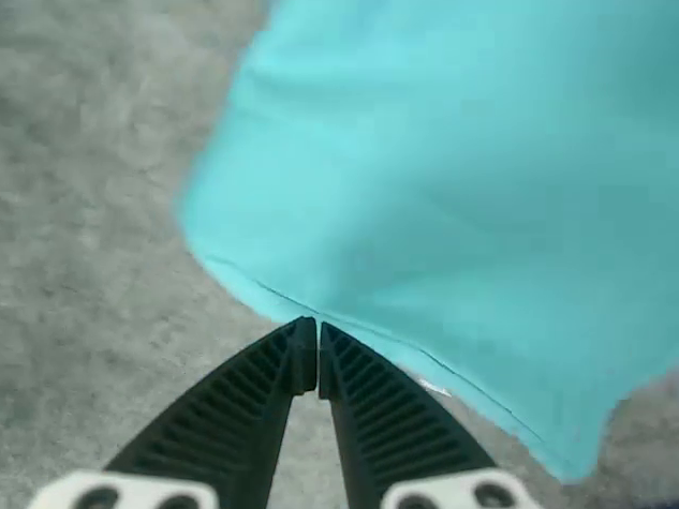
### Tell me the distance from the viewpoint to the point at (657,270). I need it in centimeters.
Approximately 17.1 centimeters

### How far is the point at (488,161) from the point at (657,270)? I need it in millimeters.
Approximately 76 millimeters

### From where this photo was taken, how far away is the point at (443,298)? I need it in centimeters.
Approximately 17.9 centimeters

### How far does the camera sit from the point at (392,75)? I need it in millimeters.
Approximately 146 millimeters

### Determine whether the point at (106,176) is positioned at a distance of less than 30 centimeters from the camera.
Yes

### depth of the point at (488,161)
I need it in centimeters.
Approximately 15.7 centimeters

